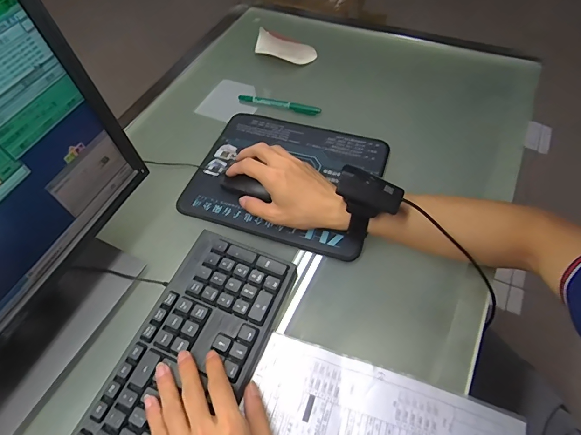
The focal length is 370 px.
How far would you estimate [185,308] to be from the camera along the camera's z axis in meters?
0.403

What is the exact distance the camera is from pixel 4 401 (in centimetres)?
38.5

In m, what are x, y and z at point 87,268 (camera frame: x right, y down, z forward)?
(-0.247, 0.062, 0.456)

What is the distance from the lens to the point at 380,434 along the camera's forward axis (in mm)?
342

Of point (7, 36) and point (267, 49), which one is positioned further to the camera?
point (267, 49)

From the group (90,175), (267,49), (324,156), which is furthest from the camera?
(267,49)

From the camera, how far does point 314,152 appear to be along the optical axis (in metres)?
0.548

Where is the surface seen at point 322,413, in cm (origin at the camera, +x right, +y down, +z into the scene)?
(3.1, 18.9, 36.0)

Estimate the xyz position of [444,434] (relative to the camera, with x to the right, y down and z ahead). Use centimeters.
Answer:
(14.2, 20.0, 34.3)

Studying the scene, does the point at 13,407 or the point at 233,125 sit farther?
the point at 233,125

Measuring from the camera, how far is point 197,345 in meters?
0.382

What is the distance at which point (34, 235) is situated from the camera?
0.423 metres

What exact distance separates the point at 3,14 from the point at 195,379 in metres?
0.331

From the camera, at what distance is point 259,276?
423 millimetres

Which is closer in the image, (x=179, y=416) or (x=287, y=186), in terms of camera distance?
(x=179, y=416)

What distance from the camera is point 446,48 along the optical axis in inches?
25.85

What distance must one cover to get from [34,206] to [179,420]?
288 millimetres

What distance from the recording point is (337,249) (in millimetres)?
457

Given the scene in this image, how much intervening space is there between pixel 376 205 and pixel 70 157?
0.306 metres

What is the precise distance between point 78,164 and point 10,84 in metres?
0.091

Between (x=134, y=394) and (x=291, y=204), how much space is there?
252 millimetres

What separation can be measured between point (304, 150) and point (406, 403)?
0.350 m

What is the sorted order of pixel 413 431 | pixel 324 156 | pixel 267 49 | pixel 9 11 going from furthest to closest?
1. pixel 267 49
2. pixel 324 156
3. pixel 413 431
4. pixel 9 11
